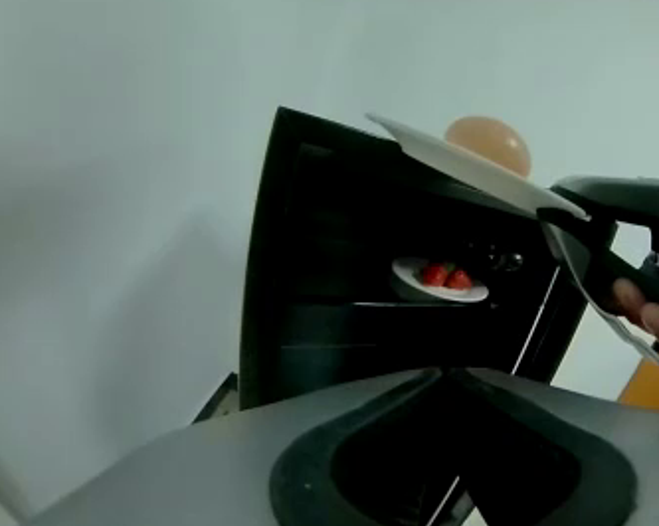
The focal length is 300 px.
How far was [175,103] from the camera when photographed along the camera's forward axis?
56.7cm

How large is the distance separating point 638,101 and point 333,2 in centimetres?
114.0

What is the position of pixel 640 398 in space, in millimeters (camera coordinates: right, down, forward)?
(1349, 725, 852)

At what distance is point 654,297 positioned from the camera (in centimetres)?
7.8

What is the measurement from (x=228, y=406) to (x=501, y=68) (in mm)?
1547

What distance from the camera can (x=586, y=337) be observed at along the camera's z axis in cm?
92.3

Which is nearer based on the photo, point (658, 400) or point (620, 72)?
point (620, 72)

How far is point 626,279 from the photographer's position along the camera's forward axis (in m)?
0.092

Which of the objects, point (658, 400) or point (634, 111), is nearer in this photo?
point (634, 111)

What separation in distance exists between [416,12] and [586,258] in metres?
0.995

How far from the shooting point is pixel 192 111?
626 mm

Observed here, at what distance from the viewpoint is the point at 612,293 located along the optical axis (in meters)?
0.099

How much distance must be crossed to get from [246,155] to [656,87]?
4.810ft

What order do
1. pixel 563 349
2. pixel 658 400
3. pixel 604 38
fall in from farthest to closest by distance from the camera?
pixel 658 400
pixel 604 38
pixel 563 349

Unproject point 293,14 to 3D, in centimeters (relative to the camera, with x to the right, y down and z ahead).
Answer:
(-16.0, -71.3, 74.5)

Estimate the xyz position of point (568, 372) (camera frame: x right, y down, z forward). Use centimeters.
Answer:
(98.5, 53.0, 99.5)

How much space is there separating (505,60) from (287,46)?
69.0 cm

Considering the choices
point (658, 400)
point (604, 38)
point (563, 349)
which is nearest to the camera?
point (563, 349)

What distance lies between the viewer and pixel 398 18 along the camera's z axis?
29.13 inches

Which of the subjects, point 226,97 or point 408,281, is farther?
point 226,97

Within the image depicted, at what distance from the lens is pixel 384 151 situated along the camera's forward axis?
224 mm

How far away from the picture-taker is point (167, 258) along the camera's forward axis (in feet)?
2.394

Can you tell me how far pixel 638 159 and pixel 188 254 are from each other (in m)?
1.489
